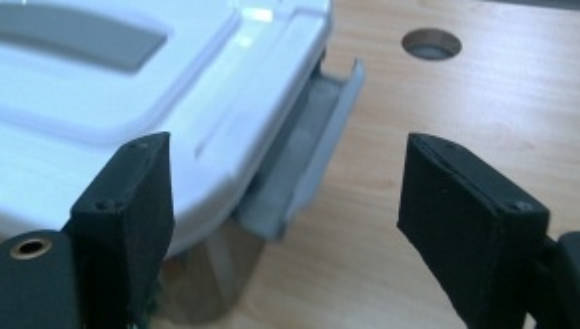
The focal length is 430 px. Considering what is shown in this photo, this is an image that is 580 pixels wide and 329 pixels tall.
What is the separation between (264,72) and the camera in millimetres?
167

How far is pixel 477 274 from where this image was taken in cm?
7.8

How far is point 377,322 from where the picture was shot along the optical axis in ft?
0.769

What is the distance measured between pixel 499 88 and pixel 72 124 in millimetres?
310

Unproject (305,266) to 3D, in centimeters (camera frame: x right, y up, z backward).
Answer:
(0.8, -5.8, -25.5)

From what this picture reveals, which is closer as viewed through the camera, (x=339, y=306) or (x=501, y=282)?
(x=501, y=282)

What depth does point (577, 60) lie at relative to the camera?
36.2cm

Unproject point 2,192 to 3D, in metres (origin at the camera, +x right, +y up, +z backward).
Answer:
(-0.096, -0.010, -0.137)

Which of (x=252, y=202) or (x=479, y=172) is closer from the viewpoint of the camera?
(x=479, y=172)

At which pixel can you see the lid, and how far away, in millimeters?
(58,68), 182 millimeters

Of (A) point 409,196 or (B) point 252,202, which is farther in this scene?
(B) point 252,202

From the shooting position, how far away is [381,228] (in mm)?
270

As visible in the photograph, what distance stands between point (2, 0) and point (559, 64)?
1.310 ft

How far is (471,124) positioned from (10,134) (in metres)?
0.289

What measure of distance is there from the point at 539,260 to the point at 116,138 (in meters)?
0.134

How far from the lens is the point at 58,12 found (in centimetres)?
20.7

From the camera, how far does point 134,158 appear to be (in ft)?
0.268

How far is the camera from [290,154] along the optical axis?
0.173 metres
